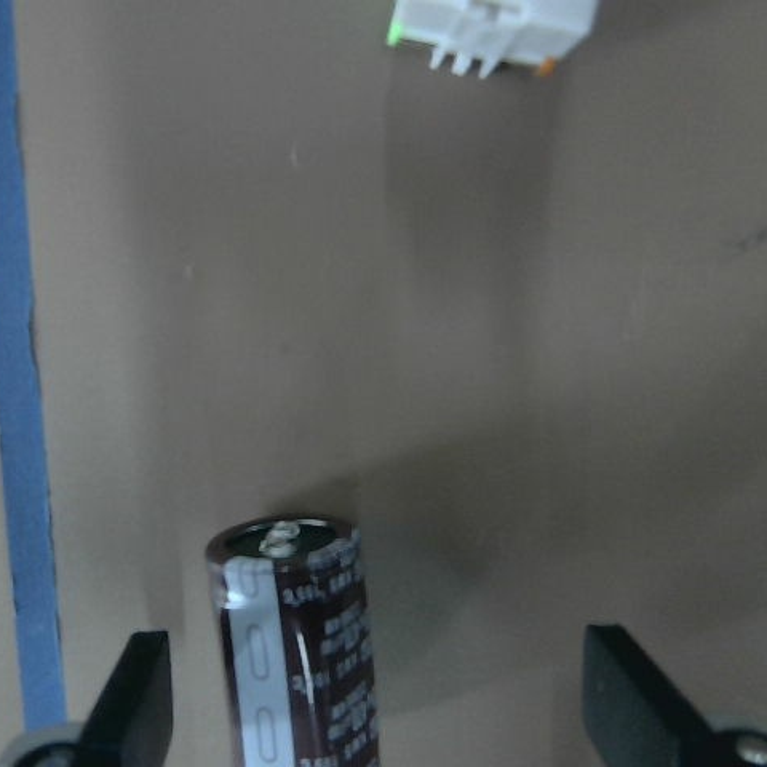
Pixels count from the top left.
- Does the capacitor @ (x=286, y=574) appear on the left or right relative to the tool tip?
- left
